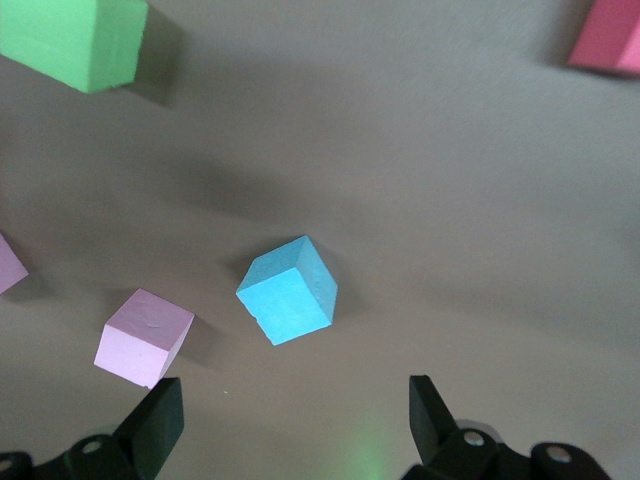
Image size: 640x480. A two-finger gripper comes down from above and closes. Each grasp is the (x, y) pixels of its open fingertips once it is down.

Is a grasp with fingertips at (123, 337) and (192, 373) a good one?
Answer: No

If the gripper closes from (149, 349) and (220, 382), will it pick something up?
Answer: No

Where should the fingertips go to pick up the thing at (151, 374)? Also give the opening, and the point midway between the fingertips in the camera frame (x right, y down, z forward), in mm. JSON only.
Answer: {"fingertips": [[110, 310], [169, 365]], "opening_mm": 82, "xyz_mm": [-184, 98, 388]}

